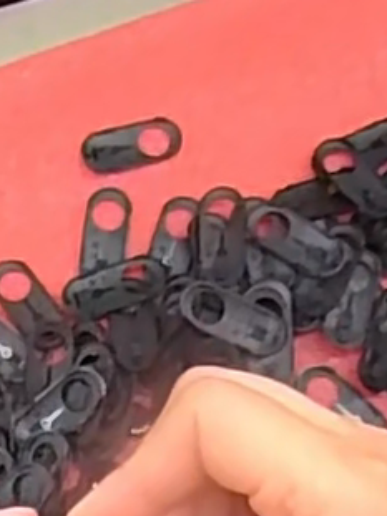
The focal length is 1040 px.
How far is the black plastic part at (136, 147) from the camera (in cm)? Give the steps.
Edges: (82, 159), (182, 134)
True size ≈ 3.3 cm
Apparent size = √((182 - 82)² + (159 - 134)²) = 103 px
Depth = focal length × true size / apparent size = 1040 × 3.3 / 103 = 33.3 cm
